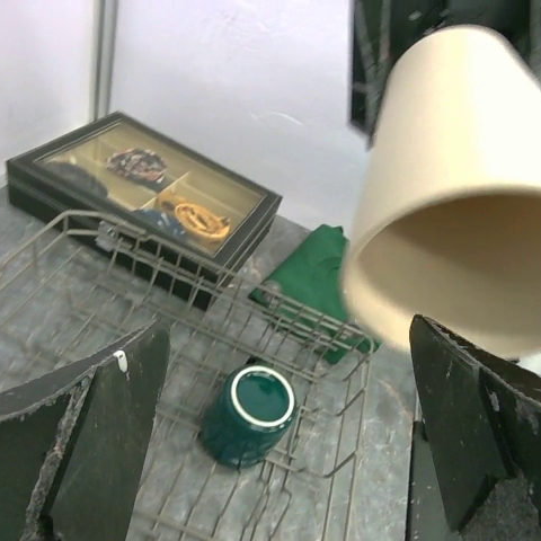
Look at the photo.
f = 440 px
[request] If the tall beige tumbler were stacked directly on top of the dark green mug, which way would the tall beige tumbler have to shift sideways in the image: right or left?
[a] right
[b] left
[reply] [b] left
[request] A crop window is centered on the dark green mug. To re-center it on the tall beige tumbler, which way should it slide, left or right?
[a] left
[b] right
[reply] [b] right
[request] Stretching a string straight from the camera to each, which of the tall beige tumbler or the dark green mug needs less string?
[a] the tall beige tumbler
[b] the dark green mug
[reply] [a] the tall beige tumbler
